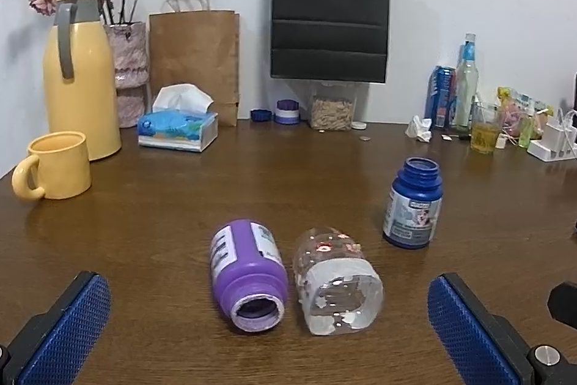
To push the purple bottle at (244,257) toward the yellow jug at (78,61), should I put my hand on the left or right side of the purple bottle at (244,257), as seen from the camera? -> Right.
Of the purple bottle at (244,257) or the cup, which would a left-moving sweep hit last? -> The cup.
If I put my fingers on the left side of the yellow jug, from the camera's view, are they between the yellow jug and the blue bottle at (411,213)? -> No.
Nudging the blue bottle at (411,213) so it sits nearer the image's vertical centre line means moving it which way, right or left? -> Left.
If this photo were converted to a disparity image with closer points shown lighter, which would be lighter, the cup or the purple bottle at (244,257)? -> The purple bottle.
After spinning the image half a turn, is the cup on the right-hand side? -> Yes.
